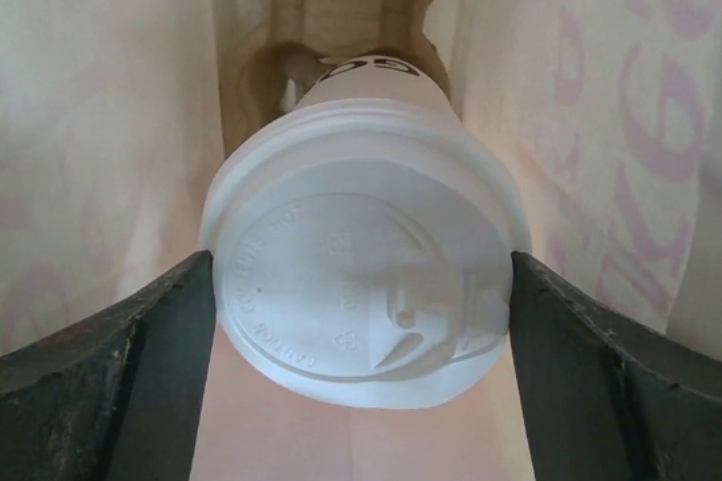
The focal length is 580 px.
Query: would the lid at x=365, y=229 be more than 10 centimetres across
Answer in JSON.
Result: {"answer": false}
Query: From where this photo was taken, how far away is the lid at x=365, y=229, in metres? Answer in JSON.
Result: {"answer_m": 0.127}
